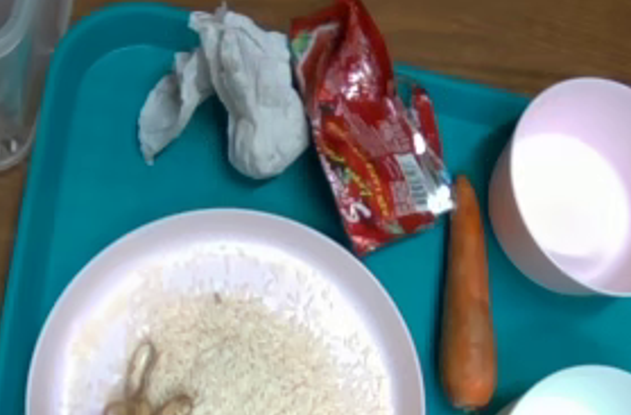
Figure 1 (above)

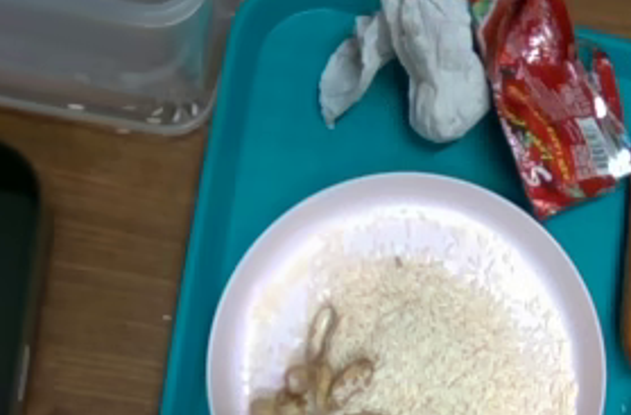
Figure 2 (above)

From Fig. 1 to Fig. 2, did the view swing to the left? yes
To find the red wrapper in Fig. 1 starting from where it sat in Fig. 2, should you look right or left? left
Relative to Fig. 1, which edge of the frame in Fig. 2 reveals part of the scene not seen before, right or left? left
